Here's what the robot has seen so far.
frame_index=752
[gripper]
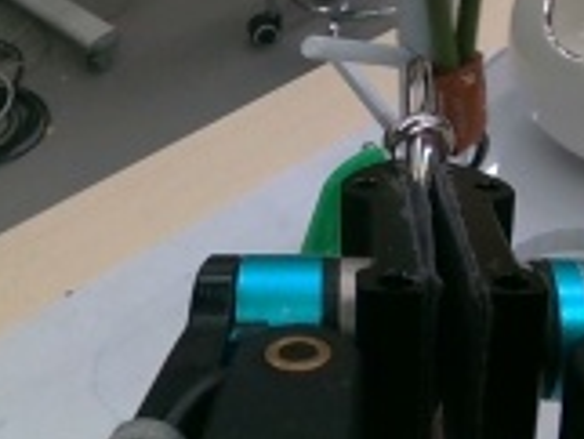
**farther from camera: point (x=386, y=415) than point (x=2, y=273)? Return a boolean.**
False

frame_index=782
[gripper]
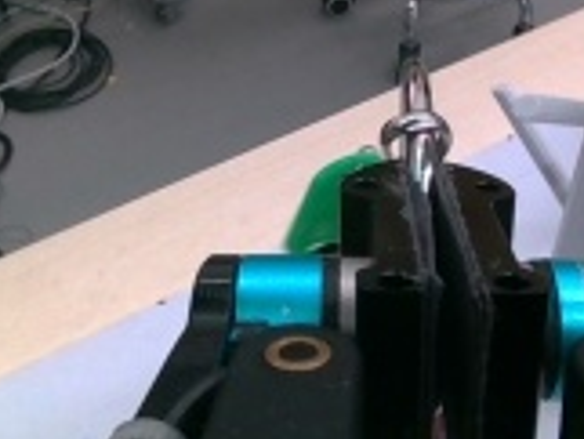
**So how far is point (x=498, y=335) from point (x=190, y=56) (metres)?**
1.475m.

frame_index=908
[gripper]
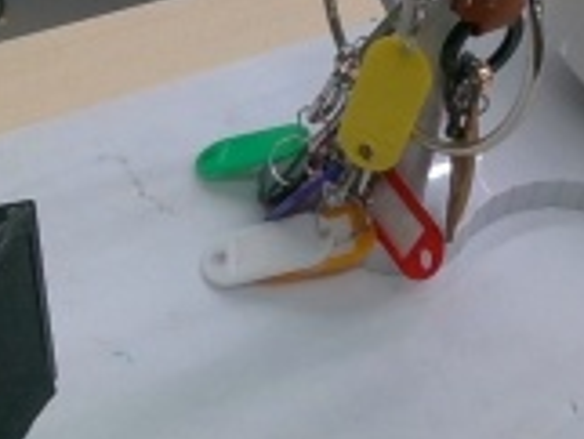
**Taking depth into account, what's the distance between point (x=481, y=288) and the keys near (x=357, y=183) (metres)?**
0.063m.

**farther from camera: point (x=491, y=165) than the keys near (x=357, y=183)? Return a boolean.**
True

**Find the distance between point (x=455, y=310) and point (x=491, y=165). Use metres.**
0.062m.

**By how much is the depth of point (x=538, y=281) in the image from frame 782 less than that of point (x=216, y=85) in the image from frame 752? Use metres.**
1.457m.

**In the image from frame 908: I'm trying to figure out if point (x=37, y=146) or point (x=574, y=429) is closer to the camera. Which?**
Point (x=574, y=429).

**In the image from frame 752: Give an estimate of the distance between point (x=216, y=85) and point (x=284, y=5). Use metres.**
0.265m.

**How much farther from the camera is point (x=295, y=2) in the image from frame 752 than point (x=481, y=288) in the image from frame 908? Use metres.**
1.295m.

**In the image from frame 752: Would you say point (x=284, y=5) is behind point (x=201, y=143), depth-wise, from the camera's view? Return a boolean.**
True

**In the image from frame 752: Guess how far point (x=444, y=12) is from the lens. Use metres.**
0.244m.

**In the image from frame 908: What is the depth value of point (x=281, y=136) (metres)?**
0.294m.

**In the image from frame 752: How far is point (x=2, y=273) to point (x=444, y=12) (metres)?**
0.293m.

